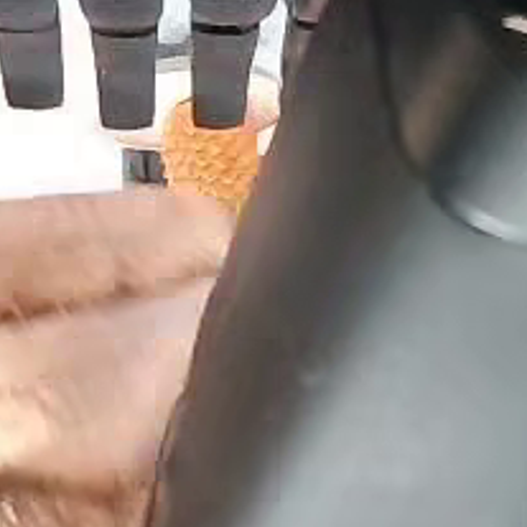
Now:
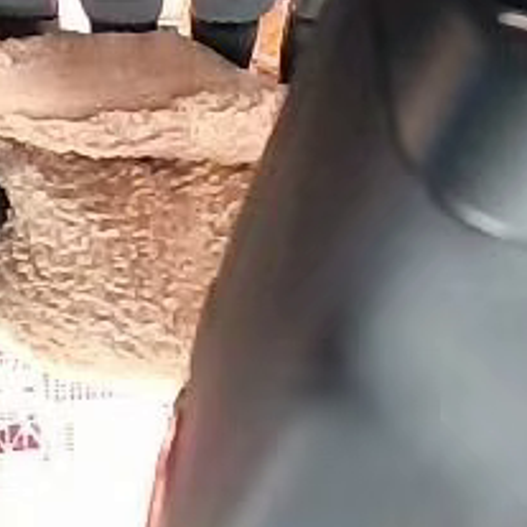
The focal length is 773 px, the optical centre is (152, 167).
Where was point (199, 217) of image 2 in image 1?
hidden
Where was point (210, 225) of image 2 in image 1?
hidden
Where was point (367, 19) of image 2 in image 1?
on the gripper
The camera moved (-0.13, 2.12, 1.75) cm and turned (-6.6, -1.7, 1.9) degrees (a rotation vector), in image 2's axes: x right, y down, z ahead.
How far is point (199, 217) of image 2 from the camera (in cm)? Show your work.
Match in image 1: hidden, so can't triangulate
Estimated depth ≈ 16.9 cm
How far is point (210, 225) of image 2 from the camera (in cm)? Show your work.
Match in image 1: hidden, so can't triangulate
Estimated depth ≈ 16.8 cm
